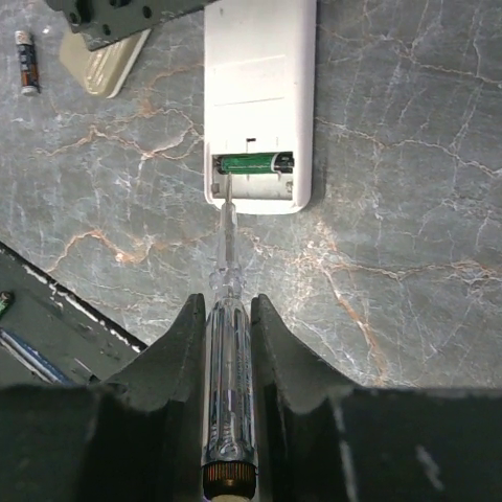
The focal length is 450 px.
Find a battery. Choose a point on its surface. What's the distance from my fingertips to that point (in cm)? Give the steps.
Where the fingertips would meet: pixel (231, 303), depth ≈ 15.0 cm
Battery: pixel (30, 88), depth ≈ 30.6 cm
Ahead = object depth - fingertip depth = 30.6 - 15.0 = 15.6 cm
Right of the fingertips ≈ -13.8 cm
Down from the fingertips ≈ -12.9 cm
Straight-line distance = sqrt(ahead^2 + right^2 + down^2) = sqrt(15.6^2 + (-13.8)^2 + (-12.9)^2) = 24.5 cm
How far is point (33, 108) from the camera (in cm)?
31.5
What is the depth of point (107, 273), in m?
0.294
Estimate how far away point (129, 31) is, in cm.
15.6
